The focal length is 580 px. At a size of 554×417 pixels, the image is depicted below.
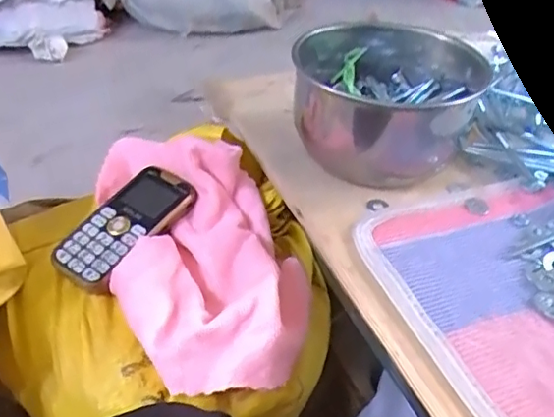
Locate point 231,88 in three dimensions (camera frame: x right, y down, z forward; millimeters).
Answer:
(-51, -133, 641)

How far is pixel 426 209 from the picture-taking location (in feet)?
1.576

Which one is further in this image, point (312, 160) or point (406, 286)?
point (312, 160)

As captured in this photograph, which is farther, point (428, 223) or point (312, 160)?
point (312, 160)

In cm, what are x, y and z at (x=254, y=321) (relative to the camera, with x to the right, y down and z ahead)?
(-1.6, 8.3, 42.6)

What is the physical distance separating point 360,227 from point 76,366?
242 millimetres

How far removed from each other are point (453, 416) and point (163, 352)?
20.5 cm

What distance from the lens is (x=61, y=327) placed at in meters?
0.464

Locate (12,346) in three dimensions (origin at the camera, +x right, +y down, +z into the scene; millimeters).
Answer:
(-211, 110, 463)

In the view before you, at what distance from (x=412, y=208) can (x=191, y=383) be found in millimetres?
222

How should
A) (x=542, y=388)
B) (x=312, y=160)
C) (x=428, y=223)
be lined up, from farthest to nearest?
(x=312, y=160)
(x=428, y=223)
(x=542, y=388)

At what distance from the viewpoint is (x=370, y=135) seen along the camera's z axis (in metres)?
0.490

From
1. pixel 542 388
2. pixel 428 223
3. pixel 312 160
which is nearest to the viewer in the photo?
pixel 542 388

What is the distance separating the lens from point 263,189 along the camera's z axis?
1.824 feet

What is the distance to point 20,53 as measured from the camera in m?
1.706

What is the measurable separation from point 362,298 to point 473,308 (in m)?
0.074

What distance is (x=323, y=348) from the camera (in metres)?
0.495

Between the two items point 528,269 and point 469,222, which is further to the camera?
point 469,222

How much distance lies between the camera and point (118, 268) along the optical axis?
1.524 ft

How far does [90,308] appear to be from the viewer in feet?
1.494

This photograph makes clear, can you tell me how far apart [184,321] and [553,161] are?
1.163 feet

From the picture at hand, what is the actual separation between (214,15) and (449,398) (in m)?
2.631

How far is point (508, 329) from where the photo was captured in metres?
0.377
